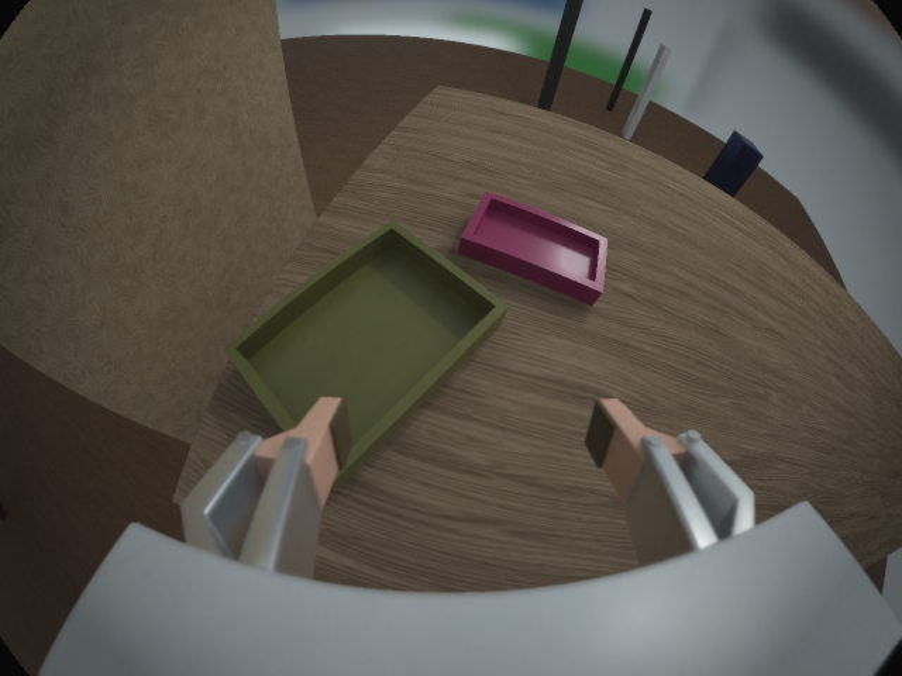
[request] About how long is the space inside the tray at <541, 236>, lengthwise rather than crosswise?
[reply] 10 centimeters
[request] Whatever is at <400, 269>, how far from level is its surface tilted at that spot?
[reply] 0 deg
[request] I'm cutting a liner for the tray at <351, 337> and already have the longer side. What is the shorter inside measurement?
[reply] 10 centimeters
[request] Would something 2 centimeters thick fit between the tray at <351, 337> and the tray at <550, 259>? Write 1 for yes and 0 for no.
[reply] 1
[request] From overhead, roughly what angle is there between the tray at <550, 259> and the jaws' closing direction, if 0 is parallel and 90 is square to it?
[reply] 21 deg
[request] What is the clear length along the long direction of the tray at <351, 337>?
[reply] 14 centimeters
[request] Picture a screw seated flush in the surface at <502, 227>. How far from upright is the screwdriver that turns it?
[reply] 0 deg
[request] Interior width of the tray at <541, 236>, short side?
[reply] 5 centimeters
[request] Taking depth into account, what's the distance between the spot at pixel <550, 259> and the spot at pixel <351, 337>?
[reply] 17 centimeters
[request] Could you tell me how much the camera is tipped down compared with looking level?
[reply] 62 deg
